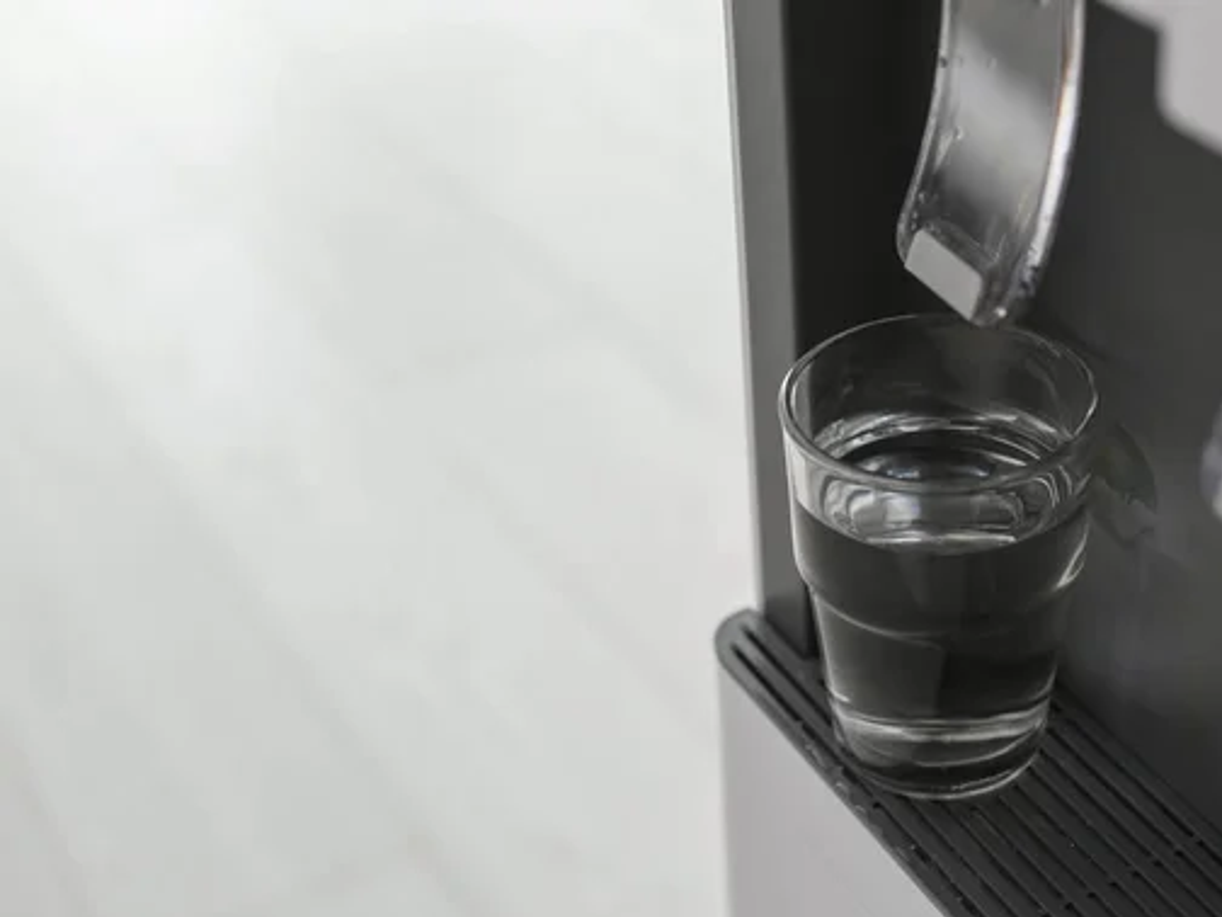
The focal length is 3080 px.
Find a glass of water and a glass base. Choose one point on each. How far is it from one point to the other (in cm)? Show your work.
Glass of water: pixel (939, 539), depth ≈ 75.4 cm
Glass base: pixel (944, 750), depth ≈ 78.5 cm
Offset across the image ≈ 5.4 cm
Depth offset = 78.5 - 75.4 = 3.1 cm
Distance = sqrt(offset across the image^2 + depth offset^2) = sqrt(5.4^2 + 3.1^2) = 6.2 cm
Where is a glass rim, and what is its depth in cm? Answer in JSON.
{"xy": [937, 486], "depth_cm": 74.0}
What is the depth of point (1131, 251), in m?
0.74
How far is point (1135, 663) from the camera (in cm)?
79.1
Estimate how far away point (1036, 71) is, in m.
0.67
